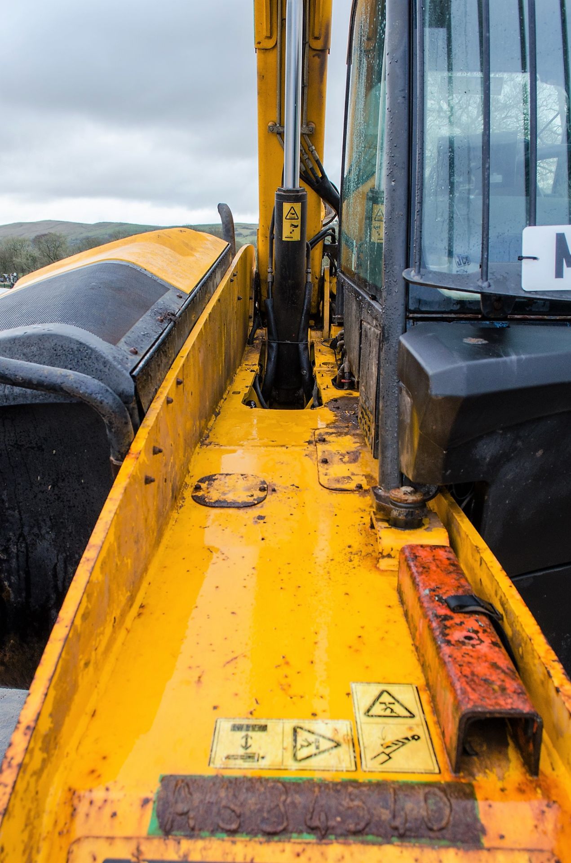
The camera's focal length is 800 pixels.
Q: The embossed serial number on metal near [317, 809] or pixel [497, 261], farther from camera?
A: pixel [497, 261]
Q: How far does the yellow warning decal near [283, 745] lie from the point of view of this shot, in millimeters? Just the number.
A: 686
Q: How far does pixel [346, 646] lie from the point of view of this shot, in millimeters? Just the number.
A: 774
Q: Can you tell how far pixel [387, 564] is from the camera, in millimeters? Just the number.
A: 871
Q: What's the distance from my viewpoint to pixel [549, 511], in millimeters? Just the number.
A: 861
